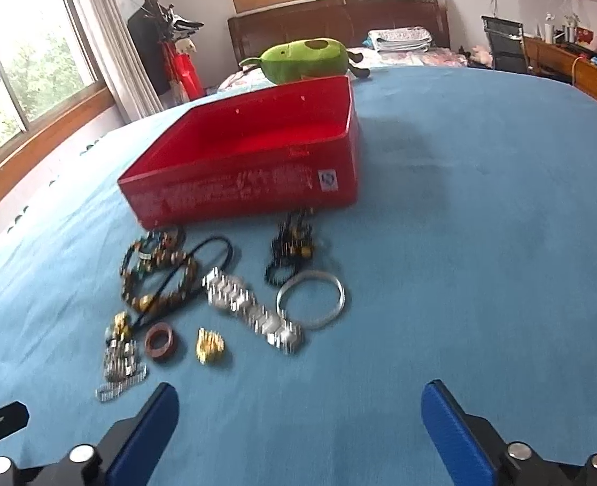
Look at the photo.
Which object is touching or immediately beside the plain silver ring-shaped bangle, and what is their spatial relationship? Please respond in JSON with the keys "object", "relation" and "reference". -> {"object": "silver linked bracelet", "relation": "next to", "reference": "plain silver bangle"}
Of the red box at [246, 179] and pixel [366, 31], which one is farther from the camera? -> Pixel [366, 31]
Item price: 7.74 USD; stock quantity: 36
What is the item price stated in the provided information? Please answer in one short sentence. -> The stated item price is 7.74 USD.
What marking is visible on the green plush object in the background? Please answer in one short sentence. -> The green plush object has dark brown patches on it.
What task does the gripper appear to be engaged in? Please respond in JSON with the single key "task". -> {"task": "sorting or tidying jewellery, possibly by placing it in the red box"}
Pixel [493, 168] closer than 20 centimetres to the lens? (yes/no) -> No
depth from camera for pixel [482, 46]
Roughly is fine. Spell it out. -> Two hundred eleven centimetres
